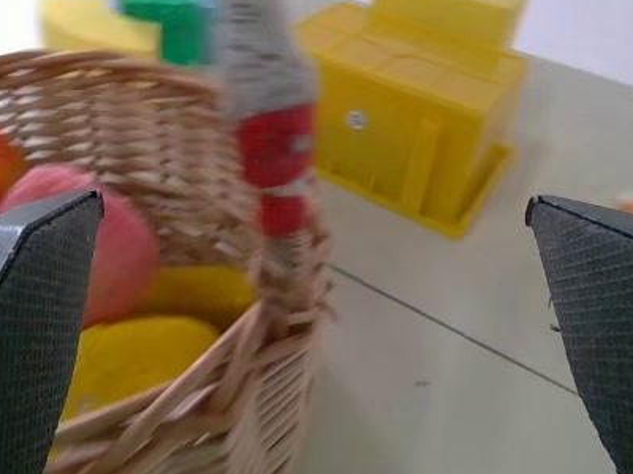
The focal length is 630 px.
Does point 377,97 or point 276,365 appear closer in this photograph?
point 276,365

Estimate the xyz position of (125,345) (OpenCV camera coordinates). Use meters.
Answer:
(-0.062, 0.035, 0.201)

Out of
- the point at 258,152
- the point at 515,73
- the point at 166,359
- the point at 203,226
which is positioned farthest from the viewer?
the point at 515,73

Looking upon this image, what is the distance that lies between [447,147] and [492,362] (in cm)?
12.0

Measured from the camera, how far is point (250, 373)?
159mm

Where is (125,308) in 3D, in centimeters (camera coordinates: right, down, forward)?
(-6.9, 2.6, 22.4)

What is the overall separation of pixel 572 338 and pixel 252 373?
0.281 feet

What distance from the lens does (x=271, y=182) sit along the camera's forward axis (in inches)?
5.60

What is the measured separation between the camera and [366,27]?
0.407 m

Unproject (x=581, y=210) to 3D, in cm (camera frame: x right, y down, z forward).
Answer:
(3.8, -0.4, 9.5)

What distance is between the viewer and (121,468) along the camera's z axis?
0.444 ft

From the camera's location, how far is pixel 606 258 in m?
0.086

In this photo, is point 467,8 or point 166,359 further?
point 467,8

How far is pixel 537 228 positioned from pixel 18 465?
0.083 meters

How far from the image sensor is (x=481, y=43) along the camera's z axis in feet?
1.369

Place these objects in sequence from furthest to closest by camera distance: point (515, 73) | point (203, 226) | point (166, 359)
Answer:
point (515, 73) → point (203, 226) → point (166, 359)

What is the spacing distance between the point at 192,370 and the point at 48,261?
0.245ft

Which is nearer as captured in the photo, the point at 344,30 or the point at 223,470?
the point at 223,470

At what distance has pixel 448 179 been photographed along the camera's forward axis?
0.361m

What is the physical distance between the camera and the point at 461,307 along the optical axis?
0.319 meters

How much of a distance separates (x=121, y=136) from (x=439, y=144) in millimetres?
173

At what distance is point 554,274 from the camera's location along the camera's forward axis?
0.329 ft
